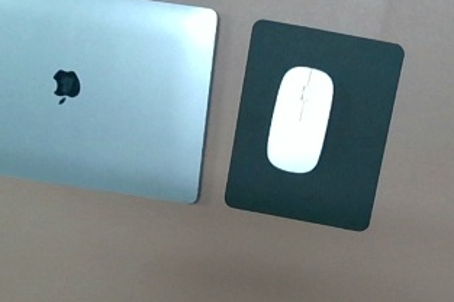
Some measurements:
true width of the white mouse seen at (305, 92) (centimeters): 5.9
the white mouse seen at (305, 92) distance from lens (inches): 23.7
